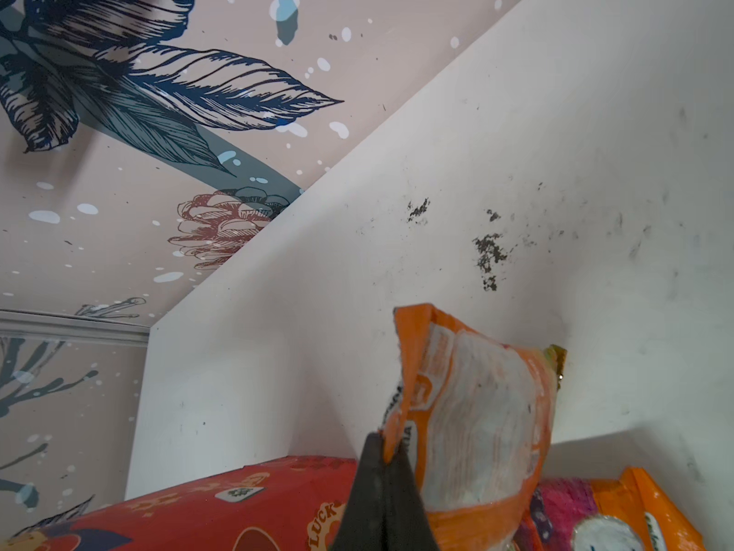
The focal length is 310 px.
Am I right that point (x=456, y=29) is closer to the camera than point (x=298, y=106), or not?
yes
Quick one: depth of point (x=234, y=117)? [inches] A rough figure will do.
15 inches
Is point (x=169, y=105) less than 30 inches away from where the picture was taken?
yes
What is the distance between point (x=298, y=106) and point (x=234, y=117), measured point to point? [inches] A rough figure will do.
3 inches
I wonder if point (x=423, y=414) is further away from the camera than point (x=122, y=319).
no
